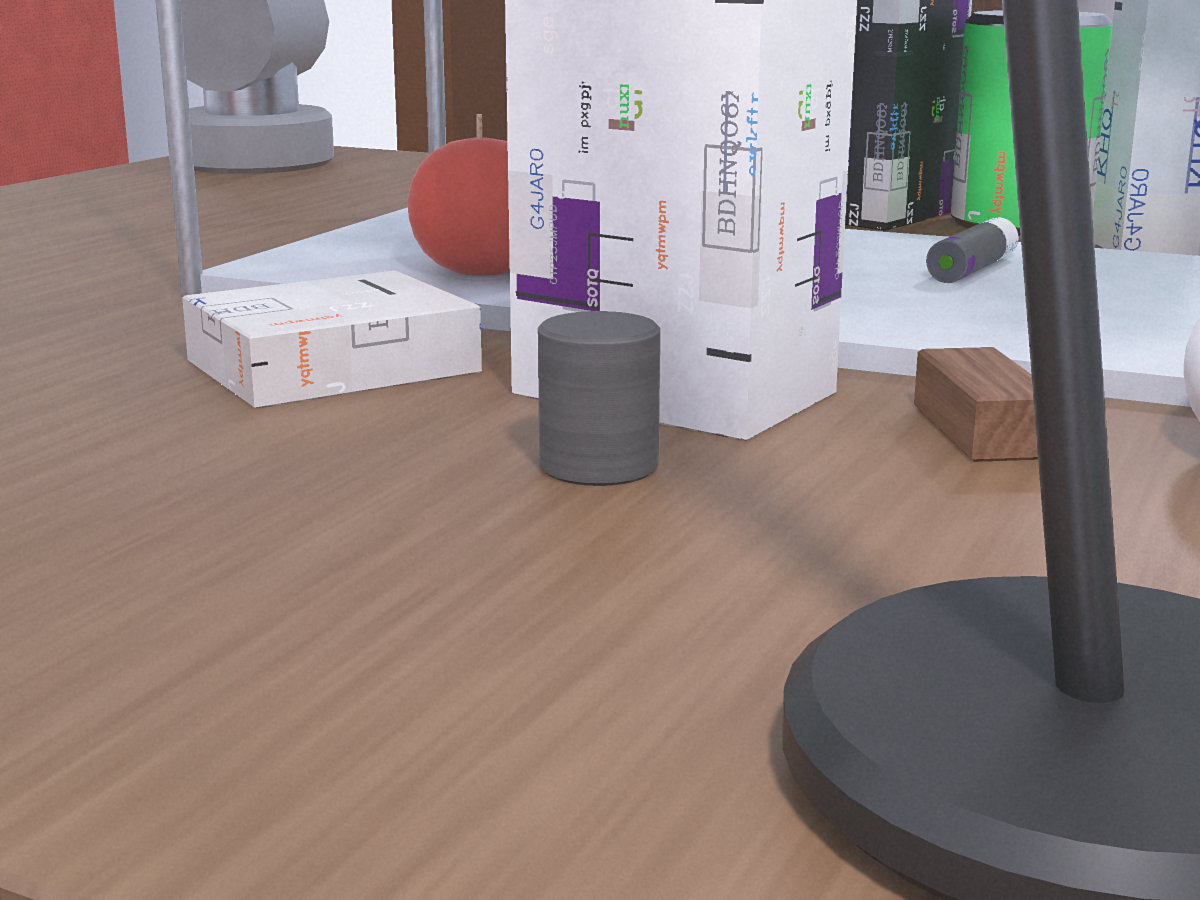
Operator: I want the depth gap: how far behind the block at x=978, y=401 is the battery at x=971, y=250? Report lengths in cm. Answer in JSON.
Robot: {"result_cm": 19.3}
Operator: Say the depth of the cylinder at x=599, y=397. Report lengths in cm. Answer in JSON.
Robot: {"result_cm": 42.8}
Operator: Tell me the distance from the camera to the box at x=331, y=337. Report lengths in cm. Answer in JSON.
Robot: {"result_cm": 51.4}
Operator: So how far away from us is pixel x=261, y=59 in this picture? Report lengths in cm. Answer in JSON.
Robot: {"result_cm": 97.7}
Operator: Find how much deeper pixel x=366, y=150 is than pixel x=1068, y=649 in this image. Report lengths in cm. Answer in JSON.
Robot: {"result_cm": 83.2}
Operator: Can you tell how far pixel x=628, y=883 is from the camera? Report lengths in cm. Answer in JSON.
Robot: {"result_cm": 25.5}
